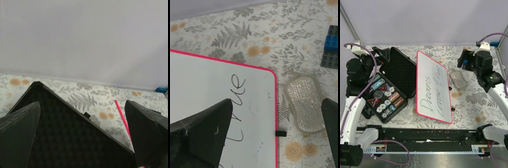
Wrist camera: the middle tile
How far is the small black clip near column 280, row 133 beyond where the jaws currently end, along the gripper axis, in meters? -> 0.068 m
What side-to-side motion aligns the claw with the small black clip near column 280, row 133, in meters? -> right: 0.009 m
